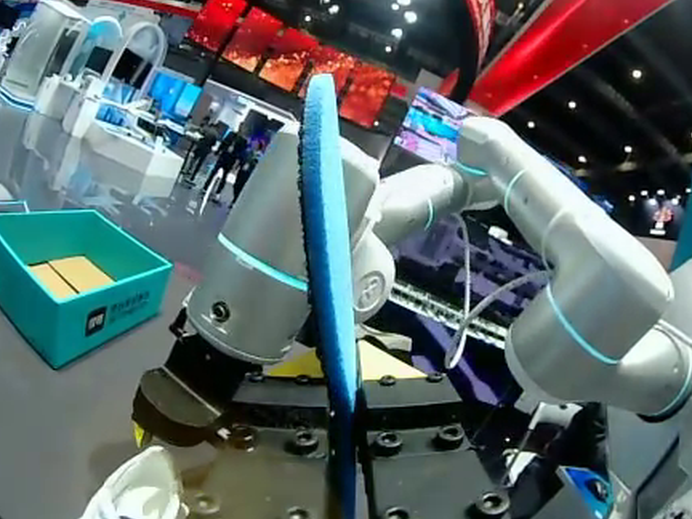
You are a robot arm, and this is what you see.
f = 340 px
please estimate depth for the surface at <172, 201>
Use cm.
=> About 434 centimeters
please estimate depth for the surface at <633, 319>
Use cm.
=> About 22 centimeters
please estimate depth for the surface at <495, 84>
Use cm.
=> About 464 centimeters
please estimate depth for the surface at <165, 199>
Use cm.
=> About 427 centimeters
please estimate depth for the surface at <393, 16>
Use cm.
=> About 484 centimeters
please estimate depth for the surface at <340, 7>
Use cm.
=> About 516 centimeters
